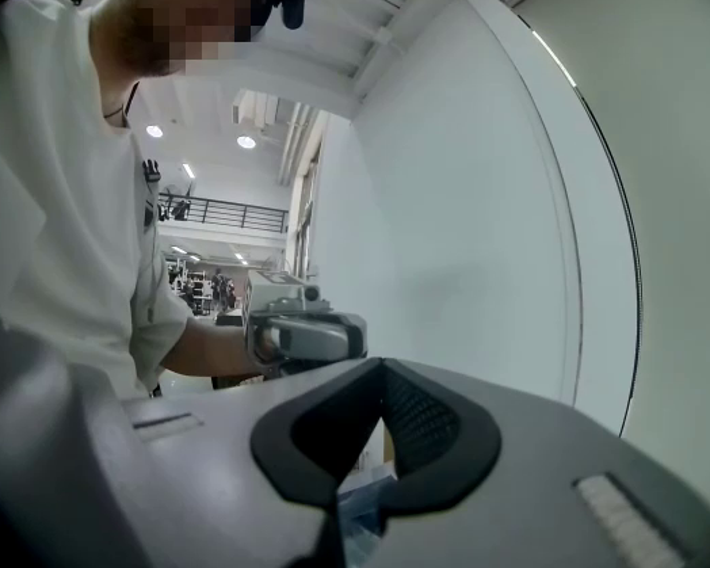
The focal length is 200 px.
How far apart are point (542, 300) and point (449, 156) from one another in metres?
0.481

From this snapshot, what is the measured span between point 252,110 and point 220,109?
98.0cm

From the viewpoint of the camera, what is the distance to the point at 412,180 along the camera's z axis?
0.667 metres

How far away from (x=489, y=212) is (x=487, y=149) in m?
0.174

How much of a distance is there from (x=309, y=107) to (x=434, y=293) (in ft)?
14.933

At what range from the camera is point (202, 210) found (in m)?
4.949

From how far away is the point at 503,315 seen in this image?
37.0 centimetres

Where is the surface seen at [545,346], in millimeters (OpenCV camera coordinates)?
(349, 128, 283)

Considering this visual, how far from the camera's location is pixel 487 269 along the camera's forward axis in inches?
16.14

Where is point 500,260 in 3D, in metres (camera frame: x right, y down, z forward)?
(0.317, -0.045, 0.378)

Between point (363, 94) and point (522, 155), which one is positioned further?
point (363, 94)

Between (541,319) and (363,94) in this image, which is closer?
(541,319)

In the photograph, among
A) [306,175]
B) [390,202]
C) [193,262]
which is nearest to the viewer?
[390,202]

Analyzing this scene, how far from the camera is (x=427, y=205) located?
598mm

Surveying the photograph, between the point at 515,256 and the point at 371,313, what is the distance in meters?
0.636

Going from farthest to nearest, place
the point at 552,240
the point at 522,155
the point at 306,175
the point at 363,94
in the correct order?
1. the point at 306,175
2. the point at 363,94
3. the point at 522,155
4. the point at 552,240

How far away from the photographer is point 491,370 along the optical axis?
0.388 metres

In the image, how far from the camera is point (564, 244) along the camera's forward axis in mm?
250

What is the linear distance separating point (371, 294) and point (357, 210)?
51.3 centimetres

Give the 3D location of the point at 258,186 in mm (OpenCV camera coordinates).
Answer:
(-2920, -2787, 5428)

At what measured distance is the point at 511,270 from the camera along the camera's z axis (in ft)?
1.161

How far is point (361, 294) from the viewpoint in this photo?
1010 millimetres

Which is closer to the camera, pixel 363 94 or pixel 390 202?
pixel 390 202
